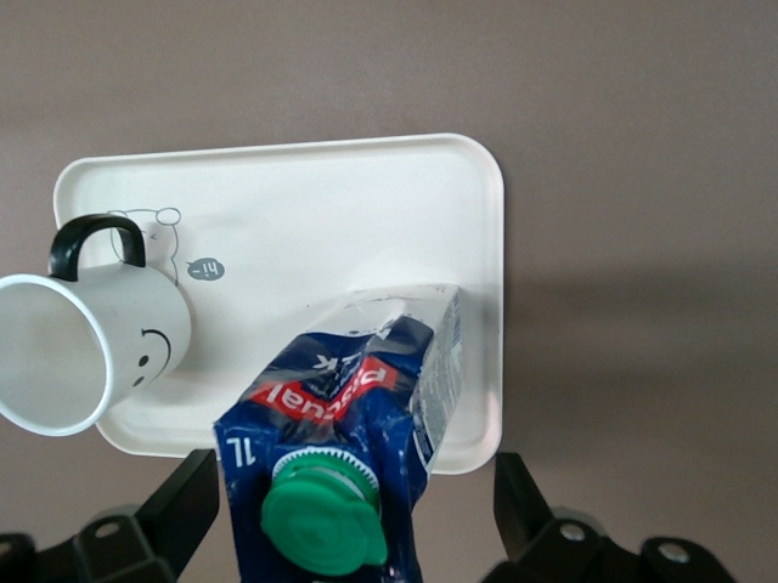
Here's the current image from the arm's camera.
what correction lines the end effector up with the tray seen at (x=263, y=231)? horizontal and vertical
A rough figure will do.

Left by 74 millimeters and up by 83 millimeters.

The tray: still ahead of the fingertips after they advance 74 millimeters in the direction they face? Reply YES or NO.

YES.

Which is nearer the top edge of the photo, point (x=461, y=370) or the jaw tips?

Point (x=461, y=370).

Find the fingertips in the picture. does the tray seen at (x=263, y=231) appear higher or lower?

Higher.

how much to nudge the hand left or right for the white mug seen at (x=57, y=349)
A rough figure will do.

Left by 210 millimeters.

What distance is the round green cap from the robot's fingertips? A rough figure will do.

47 millimeters.

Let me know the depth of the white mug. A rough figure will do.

310 millimeters.

